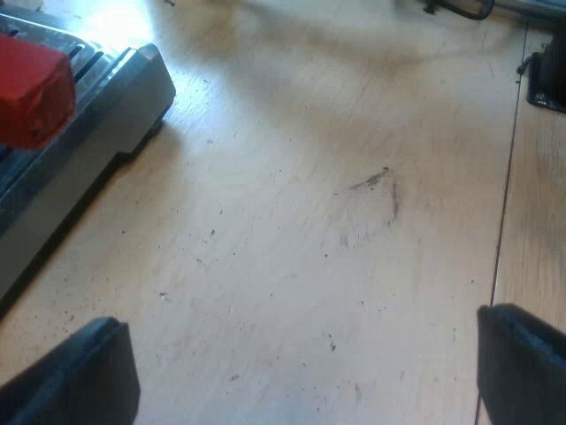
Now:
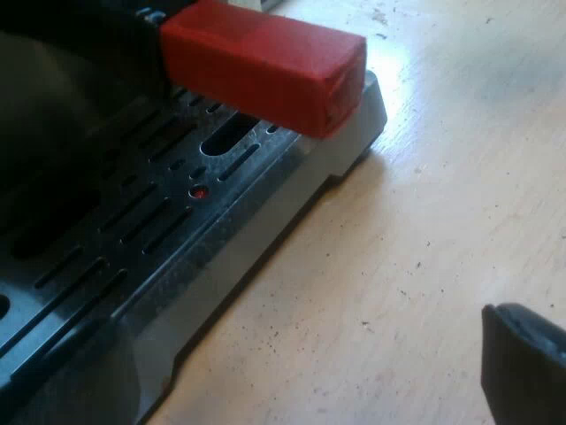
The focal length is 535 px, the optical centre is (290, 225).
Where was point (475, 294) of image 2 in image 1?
[262, 254]
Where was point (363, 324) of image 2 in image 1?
[161, 295]
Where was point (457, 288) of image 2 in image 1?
[247, 250]
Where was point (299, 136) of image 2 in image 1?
[77, 115]
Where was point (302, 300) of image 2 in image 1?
[99, 281]
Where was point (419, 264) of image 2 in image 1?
[213, 231]
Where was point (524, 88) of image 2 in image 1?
[304, 58]
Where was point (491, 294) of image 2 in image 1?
[275, 252]
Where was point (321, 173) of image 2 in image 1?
[108, 152]
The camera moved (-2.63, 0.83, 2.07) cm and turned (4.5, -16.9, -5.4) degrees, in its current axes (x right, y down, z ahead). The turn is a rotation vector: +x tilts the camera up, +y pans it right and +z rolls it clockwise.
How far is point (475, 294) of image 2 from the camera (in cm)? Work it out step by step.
Match in image 1: (262, 254)
Lens distortion: small
Corrected for the turn = (262, 254) rotated by (-4.5, 16.9, 5.4) degrees = (418, 303)
Shift in x = 418 - 475 = -57 px
Pixels from centre = 418 - 290 = 128 px
Depth = (focal length * move right - pixels from centre * move ahead) / shift = (535 * (-2.63) - 128 * 2.07) / (-57) = (-1407.05 - 264.96) / (-57) = -1672.01 / (-57) = 29.3 cm
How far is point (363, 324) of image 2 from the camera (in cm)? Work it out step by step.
Match in image 1: (161, 295)
Lens distortion: small
Corrected for the turn = (161, 295) rotated by (-4.5, 16.9, 5.4) degrees = (313, 331)
Shift in x = 313 - 363 = -50 px
Pixels from centre = 313 - 290 = 23 px
Depth = (focal length * move right - pixels from centre * move ahead) / shift = (535 * (-2.63) - 23 * 2.07) / (-50) = (-1407.05 - 47.61) / (-50) = -1454.66 / (-50) = 29.1 cm
